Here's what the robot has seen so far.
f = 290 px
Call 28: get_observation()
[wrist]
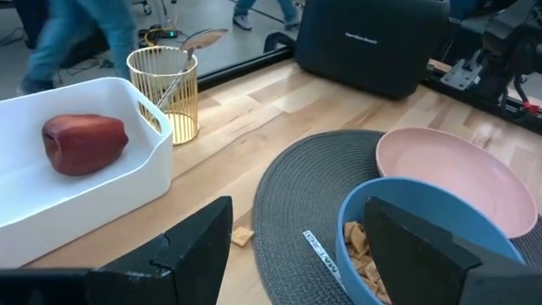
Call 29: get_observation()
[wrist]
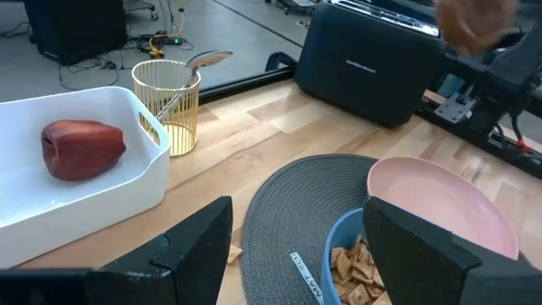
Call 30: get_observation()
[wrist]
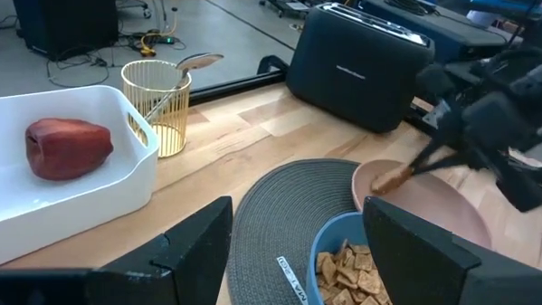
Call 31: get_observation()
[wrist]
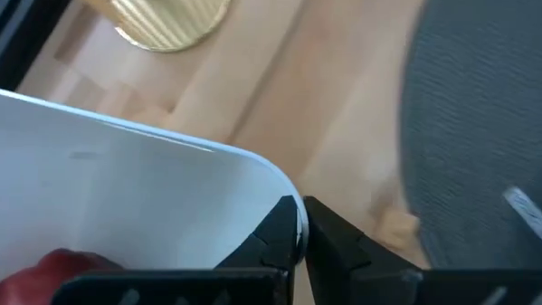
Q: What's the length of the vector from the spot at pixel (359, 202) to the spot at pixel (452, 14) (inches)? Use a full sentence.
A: Measured in 3D, the distance from the spot at pixel (359, 202) to the spot at pixel (452, 14) is 4.8 inches.
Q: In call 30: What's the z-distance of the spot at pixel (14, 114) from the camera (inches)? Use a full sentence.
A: The spot at pixel (14, 114) has a depth from the camera of 11.7 inches.
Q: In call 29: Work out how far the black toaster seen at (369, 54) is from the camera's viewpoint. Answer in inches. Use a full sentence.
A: Measured from the camera, the black toaster seen at (369, 54) is 20.2 inches away.
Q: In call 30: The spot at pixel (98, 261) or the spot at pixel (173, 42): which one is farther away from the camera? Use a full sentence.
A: Of the two, the spot at pixel (98, 261) and the spot at pixel (173, 42), the farther is the spot at pixel (173, 42).
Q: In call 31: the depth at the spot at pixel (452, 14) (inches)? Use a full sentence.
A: The distance between the lens and the spot at pixel (452, 14) is 6.7 inches.
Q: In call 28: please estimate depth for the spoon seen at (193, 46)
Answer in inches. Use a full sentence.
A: In camera coordinates, the spoon seen at (193, 46) has a depth of 11.9 inches.
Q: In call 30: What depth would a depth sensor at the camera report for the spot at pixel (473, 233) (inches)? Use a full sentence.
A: The camera is separated from the spot at pixel (473, 233) by 15.4 inches.
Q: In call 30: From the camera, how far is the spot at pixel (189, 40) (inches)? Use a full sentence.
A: The distance from the camera to the spot at pixel (189, 40) comes out to 111.6 inches.
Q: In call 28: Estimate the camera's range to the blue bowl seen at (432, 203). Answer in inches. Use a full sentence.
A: The blue bowl seen at (432, 203) lies at roughly 11.2 inches from the camera.
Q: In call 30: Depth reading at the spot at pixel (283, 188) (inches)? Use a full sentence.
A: The camera sees the spot at pixel (283, 188) at a depth of 15.6 inches.
